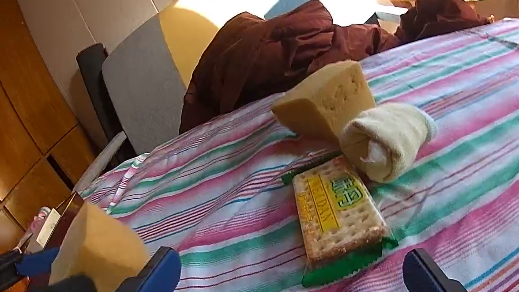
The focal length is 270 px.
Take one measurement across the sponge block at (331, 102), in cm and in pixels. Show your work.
Actual span ≈ 9.1 cm
Edge pixels: (293, 131), (364, 78)
Span in pixels = √((364 − 293)² + (131 − 78)²) = 89 px
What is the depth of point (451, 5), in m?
0.370
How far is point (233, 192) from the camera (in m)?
0.252
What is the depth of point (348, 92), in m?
0.243
